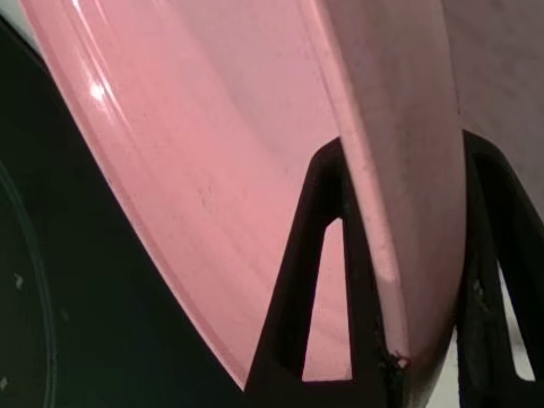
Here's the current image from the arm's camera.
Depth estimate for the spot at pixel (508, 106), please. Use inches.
approx. 7 in
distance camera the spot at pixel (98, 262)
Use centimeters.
approx. 35 cm
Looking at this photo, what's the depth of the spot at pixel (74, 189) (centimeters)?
approx. 35 cm
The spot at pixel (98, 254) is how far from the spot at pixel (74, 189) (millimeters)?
approx. 33 mm
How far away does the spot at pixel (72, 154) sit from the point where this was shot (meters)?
approx. 0.35 m
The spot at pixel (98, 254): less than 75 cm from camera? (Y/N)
Y
